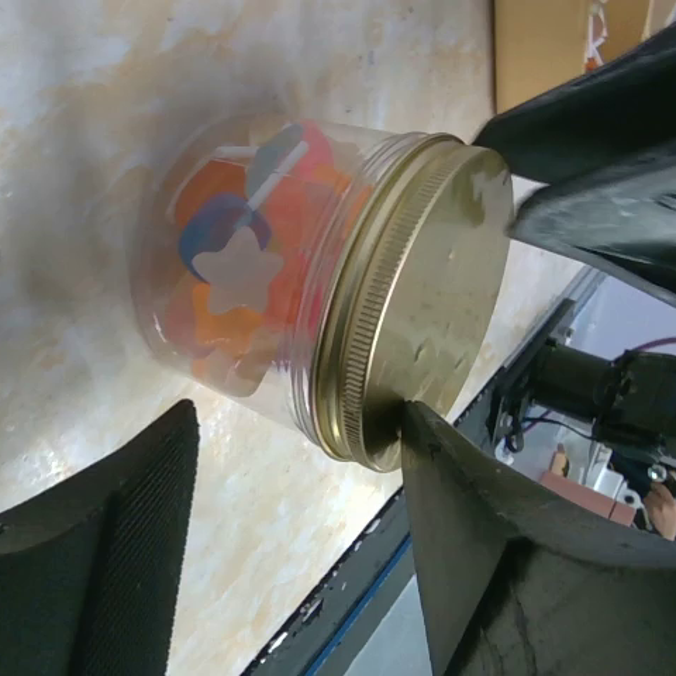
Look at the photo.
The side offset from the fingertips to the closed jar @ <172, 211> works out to 3.2 cm left.
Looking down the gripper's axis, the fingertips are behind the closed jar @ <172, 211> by 4.3 cm.
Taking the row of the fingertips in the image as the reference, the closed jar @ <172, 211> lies above it.
